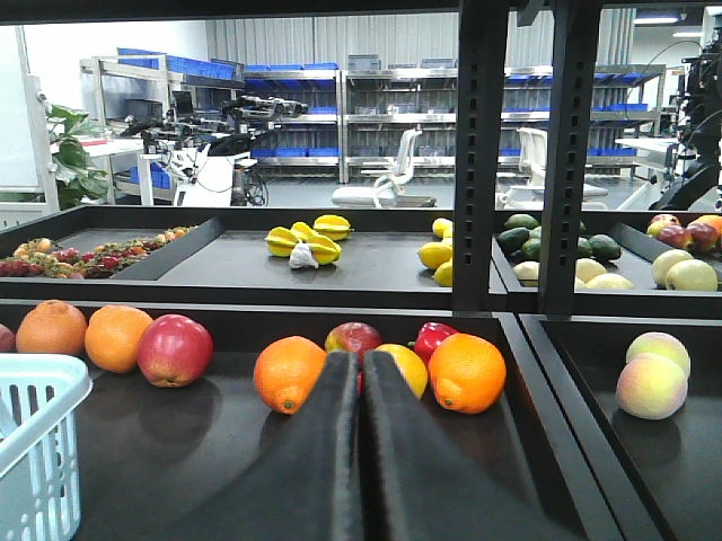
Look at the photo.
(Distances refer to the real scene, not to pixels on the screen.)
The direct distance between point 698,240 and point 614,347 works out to 71.8 centimeters.
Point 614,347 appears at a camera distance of 78.8 centimeters.
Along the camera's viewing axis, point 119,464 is 59.0 centimeters out.
